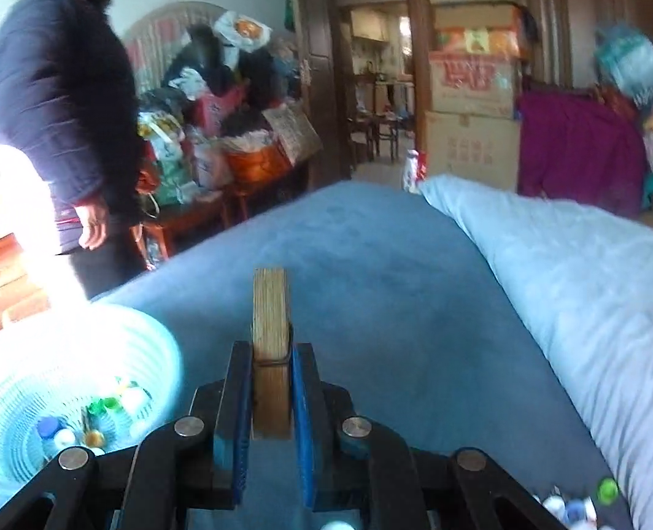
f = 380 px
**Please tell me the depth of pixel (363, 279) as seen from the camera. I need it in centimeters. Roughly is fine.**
81 centimeters.

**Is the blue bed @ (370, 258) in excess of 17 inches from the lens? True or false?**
True.

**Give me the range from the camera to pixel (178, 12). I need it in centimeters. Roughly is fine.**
163 centimeters.

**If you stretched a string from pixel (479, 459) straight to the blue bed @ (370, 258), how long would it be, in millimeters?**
829 millimeters.

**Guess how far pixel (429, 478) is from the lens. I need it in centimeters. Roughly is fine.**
7 centimeters.

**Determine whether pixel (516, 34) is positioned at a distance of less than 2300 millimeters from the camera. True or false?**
True.

